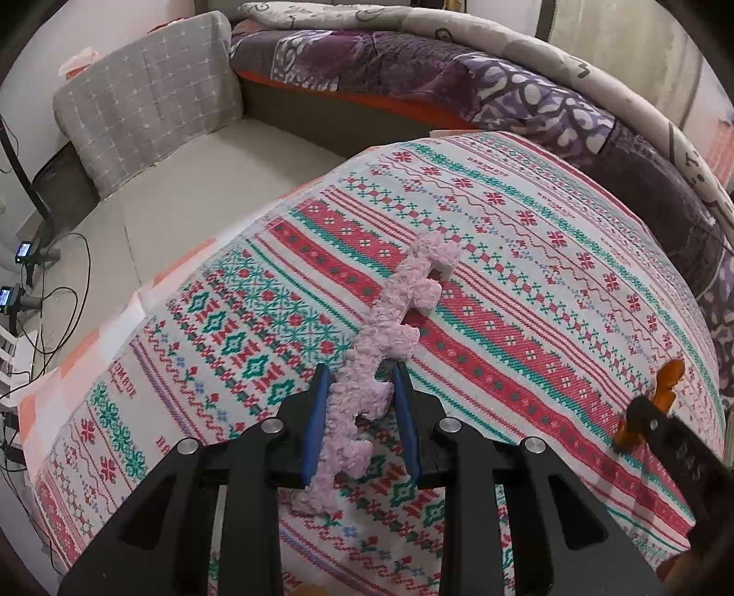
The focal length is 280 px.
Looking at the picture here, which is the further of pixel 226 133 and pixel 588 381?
pixel 226 133

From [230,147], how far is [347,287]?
2.887 ft

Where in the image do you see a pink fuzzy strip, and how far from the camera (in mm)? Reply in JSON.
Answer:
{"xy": [367, 367], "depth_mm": 116}

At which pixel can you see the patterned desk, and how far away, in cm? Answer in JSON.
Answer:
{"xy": [528, 257], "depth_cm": 16.5}

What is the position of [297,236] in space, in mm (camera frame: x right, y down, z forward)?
(-39, -42, 169)

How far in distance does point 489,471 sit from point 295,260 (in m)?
0.14

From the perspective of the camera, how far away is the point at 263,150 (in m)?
0.72

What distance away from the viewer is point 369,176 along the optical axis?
201mm

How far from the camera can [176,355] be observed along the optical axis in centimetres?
12.5

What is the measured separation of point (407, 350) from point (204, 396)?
0.323ft

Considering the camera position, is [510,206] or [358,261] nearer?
[358,261]

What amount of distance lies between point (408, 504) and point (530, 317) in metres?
0.12

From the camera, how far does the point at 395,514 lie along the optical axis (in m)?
0.09

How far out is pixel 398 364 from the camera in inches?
4.63

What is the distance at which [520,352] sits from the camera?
13.4 cm

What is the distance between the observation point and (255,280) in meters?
0.15

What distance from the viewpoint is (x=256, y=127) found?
81.7cm

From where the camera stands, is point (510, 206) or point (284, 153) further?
point (284, 153)

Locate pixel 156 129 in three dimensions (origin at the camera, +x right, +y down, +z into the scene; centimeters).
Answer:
(-72.4, -61.8, 65.2)
